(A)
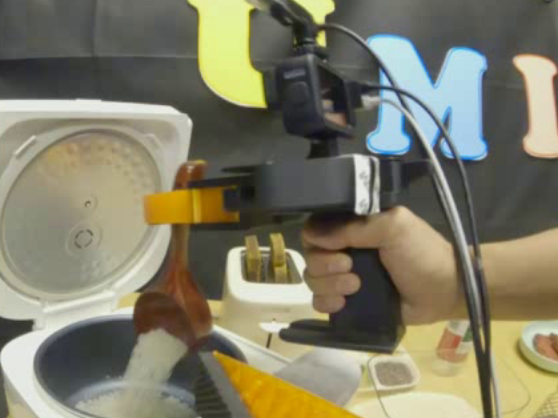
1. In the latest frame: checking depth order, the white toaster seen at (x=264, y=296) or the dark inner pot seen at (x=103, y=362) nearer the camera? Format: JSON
{"value": "dark inner pot"}
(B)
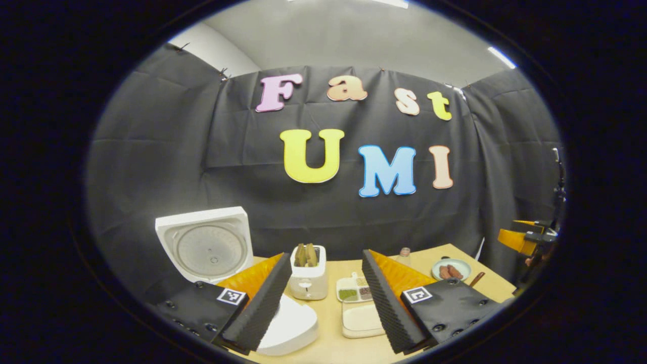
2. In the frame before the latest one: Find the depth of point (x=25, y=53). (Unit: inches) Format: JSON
{"value_in": 33.6}
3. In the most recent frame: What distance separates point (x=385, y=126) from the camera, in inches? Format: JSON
{"value_in": 34.4}
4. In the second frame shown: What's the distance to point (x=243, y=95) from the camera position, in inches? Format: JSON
{"value_in": 33.6}
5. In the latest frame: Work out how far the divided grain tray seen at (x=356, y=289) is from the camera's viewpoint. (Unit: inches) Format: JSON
{"value_in": 20.6}
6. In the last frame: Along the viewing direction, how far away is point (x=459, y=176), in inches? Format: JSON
{"value_in": 34.8}
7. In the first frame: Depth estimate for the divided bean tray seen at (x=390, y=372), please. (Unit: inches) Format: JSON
{"value_in": 27.1}
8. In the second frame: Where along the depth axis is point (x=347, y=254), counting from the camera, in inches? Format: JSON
{"value_in": 36.5}
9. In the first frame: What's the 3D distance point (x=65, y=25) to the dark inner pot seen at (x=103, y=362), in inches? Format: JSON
{"value_in": 35.6}
